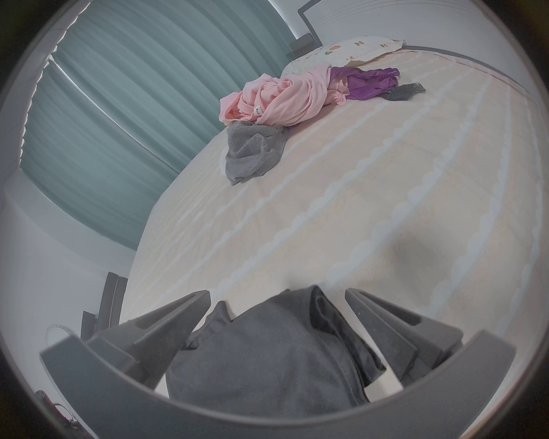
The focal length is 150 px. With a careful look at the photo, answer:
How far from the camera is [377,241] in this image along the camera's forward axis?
120 mm

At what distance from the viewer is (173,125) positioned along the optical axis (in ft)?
3.402

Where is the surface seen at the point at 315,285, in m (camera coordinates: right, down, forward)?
(0.040, 0.063, 0.132)

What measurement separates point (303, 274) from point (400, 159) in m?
0.179

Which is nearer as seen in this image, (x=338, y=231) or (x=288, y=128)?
(x=338, y=231)

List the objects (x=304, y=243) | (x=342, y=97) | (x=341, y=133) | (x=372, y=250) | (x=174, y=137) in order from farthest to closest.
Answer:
(x=174, y=137) → (x=342, y=97) → (x=341, y=133) → (x=304, y=243) → (x=372, y=250)

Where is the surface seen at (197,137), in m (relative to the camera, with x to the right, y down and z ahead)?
(-0.723, -0.777, 1.190)

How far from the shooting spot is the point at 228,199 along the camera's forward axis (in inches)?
12.26

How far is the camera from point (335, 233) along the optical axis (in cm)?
14.8

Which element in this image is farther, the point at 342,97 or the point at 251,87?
the point at 342,97

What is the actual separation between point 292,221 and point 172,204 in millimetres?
706

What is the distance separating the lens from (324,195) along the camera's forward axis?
179mm

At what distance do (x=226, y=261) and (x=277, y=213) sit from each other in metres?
0.108

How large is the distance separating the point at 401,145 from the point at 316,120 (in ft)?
0.664

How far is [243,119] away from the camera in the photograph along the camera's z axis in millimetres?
273

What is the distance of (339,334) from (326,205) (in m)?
0.135

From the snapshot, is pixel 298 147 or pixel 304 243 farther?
pixel 298 147

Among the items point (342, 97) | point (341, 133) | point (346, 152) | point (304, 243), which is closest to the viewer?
point (304, 243)

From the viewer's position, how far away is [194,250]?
0.293 meters

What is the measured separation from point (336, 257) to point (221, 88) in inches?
59.86

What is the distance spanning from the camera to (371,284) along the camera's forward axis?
10.6 centimetres

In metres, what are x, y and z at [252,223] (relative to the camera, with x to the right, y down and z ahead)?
(-0.034, 0.006, 0.230)

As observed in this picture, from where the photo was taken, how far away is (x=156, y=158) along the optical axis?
116.6 cm
